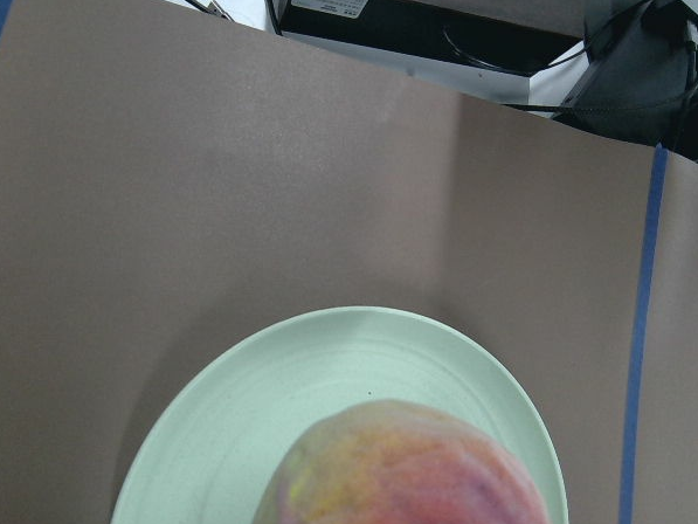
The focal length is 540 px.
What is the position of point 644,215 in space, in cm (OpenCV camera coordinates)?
(20.4, -3.2, 37.1)

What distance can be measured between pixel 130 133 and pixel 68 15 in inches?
2.68

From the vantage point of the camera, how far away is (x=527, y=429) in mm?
297

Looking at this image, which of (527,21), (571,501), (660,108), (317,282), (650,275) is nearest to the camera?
(317,282)

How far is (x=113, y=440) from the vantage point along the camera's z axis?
0.845 ft

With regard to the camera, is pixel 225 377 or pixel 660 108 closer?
pixel 225 377

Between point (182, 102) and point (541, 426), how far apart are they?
260 mm

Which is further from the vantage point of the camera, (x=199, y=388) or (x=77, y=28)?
(x=77, y=28)

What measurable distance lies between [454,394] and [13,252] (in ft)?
0.773

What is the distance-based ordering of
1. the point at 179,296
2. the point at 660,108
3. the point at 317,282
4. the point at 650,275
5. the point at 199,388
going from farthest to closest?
the point at 660,108 > the point at 650,275 > the point at 317,282 > the point at 179,296 > the point at 199,388

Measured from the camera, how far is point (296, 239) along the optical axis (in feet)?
0.969

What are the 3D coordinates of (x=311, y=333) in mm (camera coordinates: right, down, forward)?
(-19, 36, 273)

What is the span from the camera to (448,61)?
1.494 ft

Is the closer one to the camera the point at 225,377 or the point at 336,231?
the point at 225,377

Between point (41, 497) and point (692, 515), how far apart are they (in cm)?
38.5

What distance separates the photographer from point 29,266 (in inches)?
10.05

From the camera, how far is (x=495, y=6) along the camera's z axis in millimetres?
398

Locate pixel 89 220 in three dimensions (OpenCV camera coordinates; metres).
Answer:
(-0.128, -0.020, 0.265)

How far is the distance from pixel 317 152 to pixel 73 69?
0.131 m

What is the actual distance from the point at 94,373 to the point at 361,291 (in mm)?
142

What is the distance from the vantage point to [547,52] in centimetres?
43.6

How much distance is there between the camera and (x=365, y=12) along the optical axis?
0.392 m

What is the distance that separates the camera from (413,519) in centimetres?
18.2
